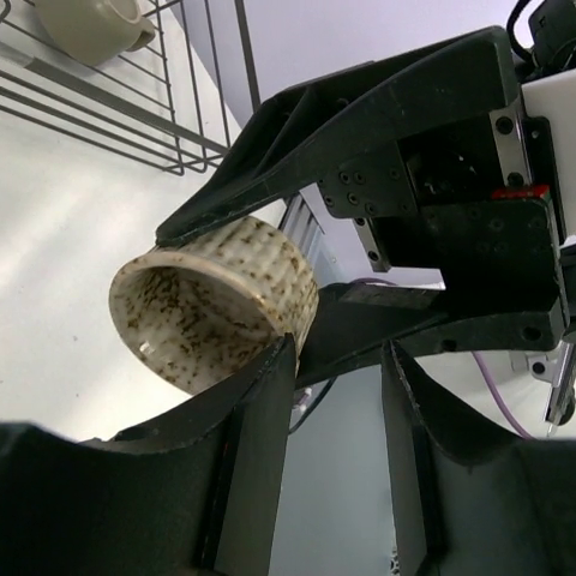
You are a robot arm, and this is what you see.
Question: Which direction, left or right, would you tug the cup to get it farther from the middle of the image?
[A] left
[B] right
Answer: [A]

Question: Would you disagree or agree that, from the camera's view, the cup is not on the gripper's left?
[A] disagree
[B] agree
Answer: [A]

